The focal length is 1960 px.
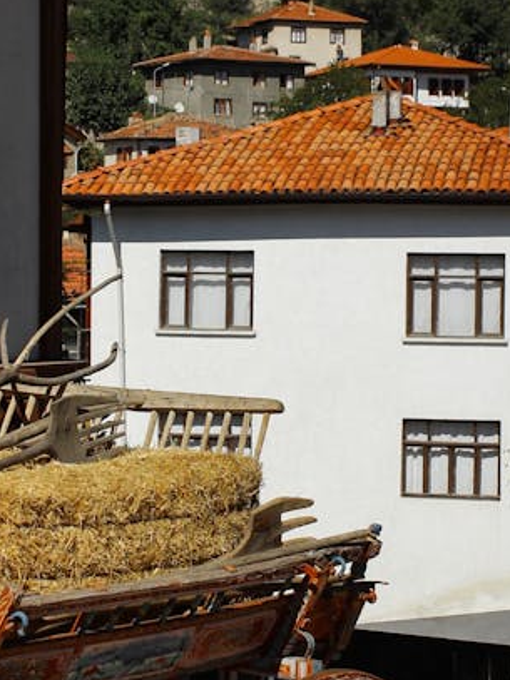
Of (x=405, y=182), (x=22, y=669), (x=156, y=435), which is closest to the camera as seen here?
(x=22, y=669)

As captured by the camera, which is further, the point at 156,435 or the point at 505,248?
the point at 505,248

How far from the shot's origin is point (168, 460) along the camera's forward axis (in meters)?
6.25

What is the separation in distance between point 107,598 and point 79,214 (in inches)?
1330

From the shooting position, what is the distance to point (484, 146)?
117 ft

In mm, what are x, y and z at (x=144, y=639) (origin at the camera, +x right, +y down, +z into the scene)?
(-326, 884, 5783)

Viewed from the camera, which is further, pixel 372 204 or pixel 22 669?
pixel 372 204

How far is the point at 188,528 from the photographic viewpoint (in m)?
6.18

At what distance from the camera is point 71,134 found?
64.7 m

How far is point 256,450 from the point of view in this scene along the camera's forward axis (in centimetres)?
720

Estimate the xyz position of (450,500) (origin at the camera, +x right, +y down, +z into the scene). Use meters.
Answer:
(3.47, 2.85, 35.11)

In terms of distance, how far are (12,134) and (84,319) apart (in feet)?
88.0

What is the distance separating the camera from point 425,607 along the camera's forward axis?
34855 mm

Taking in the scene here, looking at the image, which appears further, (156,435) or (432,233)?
(432,233)

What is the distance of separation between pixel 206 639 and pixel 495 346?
28960mm

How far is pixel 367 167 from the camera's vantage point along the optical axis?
3524 centimetres

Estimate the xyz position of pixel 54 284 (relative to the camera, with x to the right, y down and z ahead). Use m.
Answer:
(-0.89, -0.25, 8.68)

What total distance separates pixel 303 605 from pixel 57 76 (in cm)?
322

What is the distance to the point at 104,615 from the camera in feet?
18.2

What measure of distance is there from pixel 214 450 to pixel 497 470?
28691 millimetres

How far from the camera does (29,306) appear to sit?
8495 mm

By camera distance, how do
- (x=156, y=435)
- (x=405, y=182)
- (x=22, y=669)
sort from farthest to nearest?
(x=405, y=182)
(x=156, y=435)
(x=22, y=669)

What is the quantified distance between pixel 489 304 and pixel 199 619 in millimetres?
29275
